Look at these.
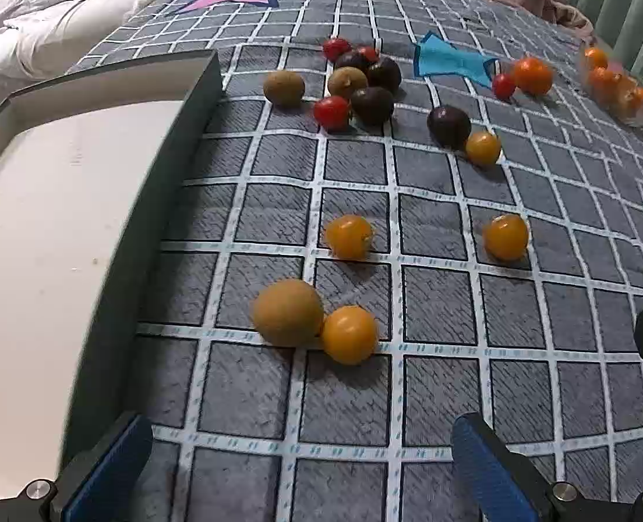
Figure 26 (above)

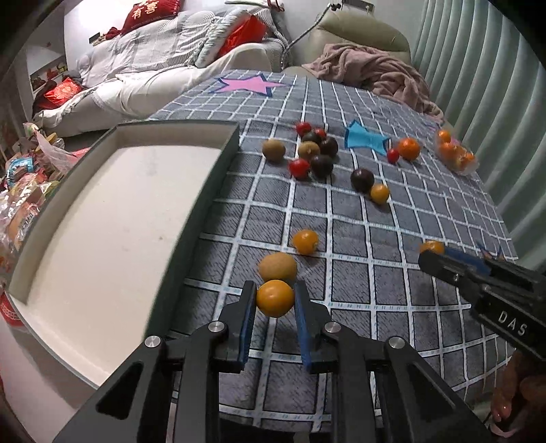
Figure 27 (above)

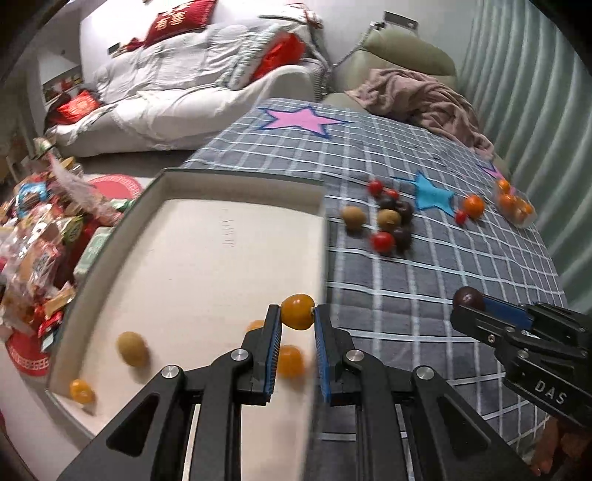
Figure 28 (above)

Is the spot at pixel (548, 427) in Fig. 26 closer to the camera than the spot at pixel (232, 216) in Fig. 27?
Yes.
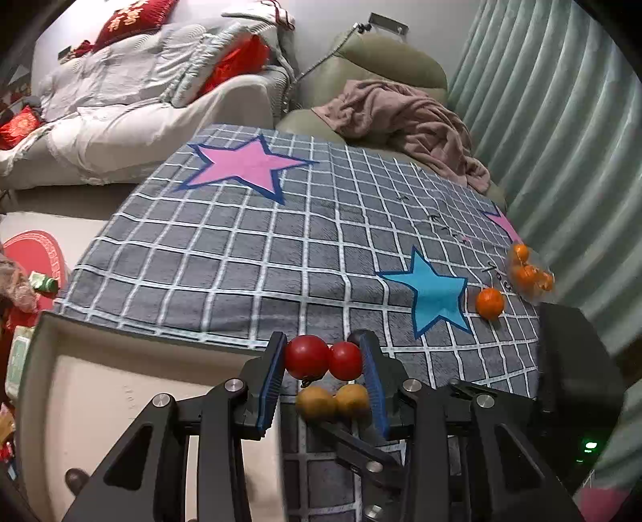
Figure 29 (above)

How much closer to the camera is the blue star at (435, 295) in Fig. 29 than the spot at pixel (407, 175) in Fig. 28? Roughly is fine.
9cm.
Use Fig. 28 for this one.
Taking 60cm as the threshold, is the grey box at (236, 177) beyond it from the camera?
No.
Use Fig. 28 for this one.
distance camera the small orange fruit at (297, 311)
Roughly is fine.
12cm.
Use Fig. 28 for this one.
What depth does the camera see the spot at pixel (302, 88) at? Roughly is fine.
78cm.
